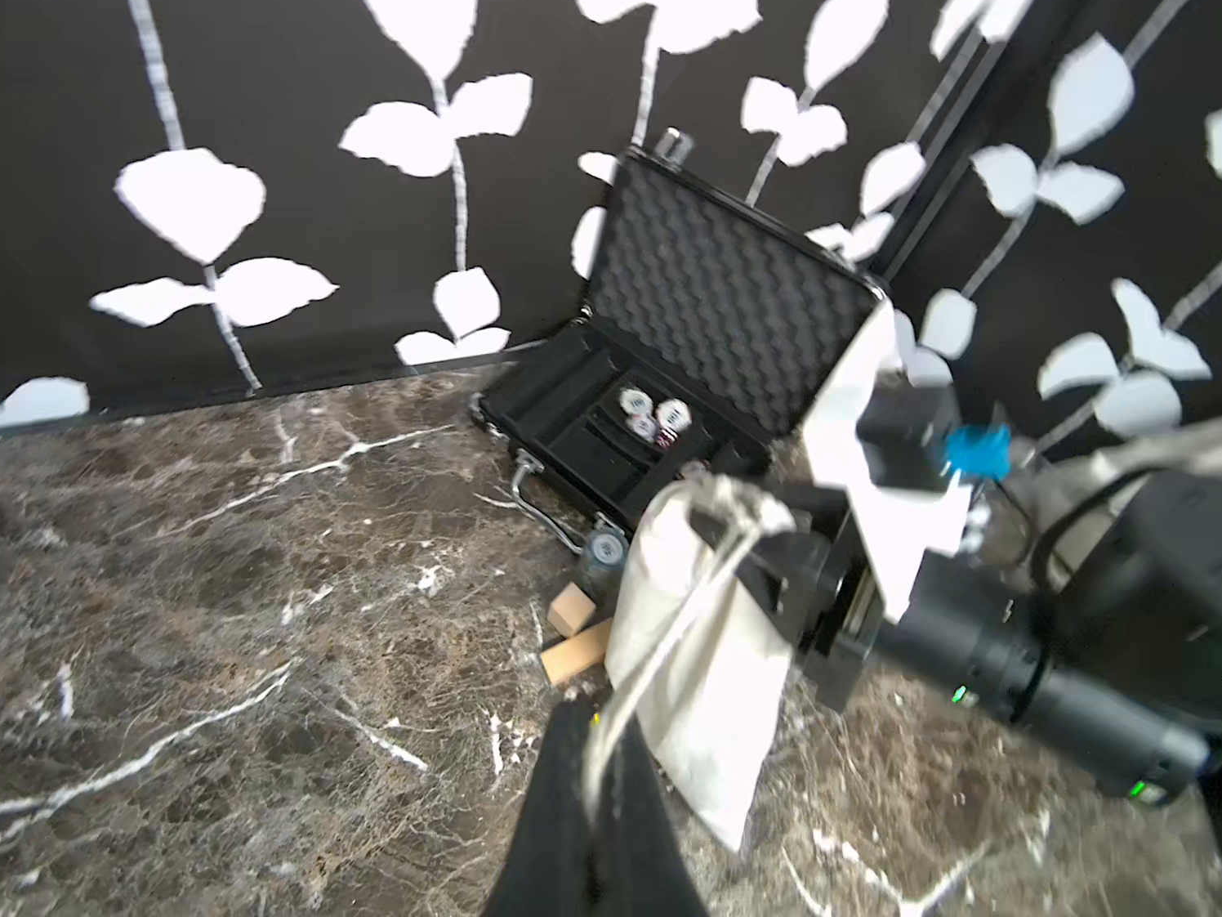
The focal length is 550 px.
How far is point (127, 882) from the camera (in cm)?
35.0
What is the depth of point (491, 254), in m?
0.626
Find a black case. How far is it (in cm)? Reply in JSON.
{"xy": [724, 312], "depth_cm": 61.1}
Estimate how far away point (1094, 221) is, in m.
0.645
